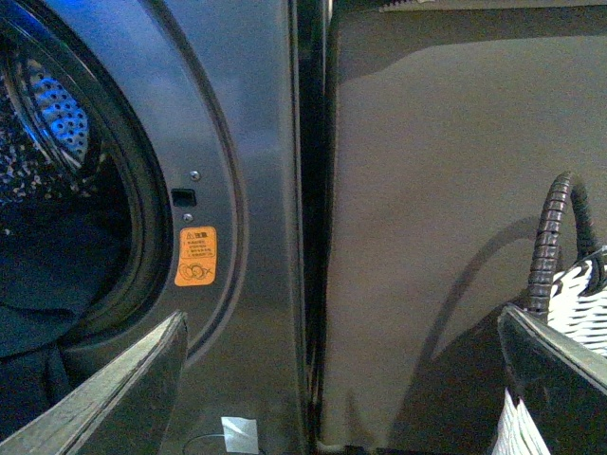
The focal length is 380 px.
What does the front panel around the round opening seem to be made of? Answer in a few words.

Shiny grey metal

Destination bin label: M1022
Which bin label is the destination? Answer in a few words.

Bin M1022

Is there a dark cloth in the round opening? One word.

Yes

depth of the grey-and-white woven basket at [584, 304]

0.284 m

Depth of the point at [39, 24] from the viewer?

0.238 m

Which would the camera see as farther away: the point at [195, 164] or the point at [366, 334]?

The point at [366, 334]

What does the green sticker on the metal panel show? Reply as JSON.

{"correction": "The sticker on the metal panel is orange, not green."}

